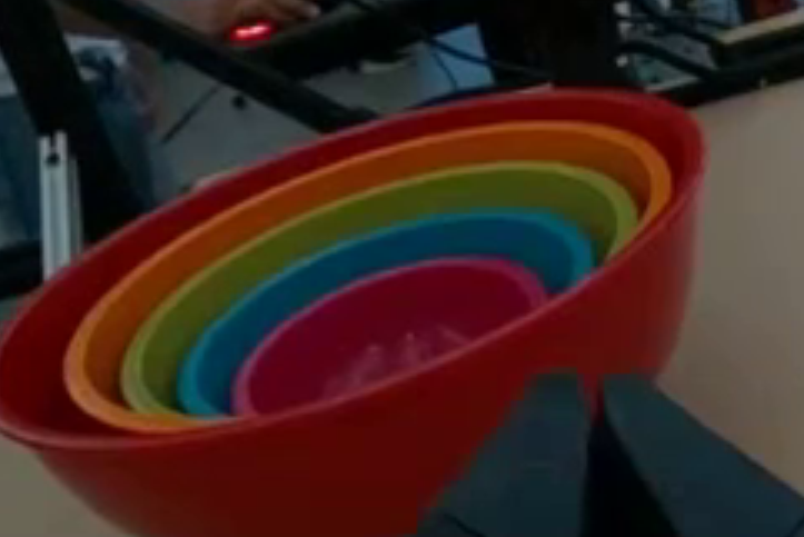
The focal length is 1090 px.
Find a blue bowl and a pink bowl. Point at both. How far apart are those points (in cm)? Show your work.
Blue bowl: pixel (525, 238), depth ≈ 42.2 cm
Pink bowl: pixel (415, 311), depth ≈ 42.3 cm
Difference across the image ≈ 5.2 cm
Depth difference = 42.3 − 42.2 = 0.1 cm
Distance = √(difference across the image² + depth difference²) = √(5.2² + 0.1²) = 5.2 cm
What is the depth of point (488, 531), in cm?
7.1
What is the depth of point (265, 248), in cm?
44.8
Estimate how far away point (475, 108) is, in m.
0.481
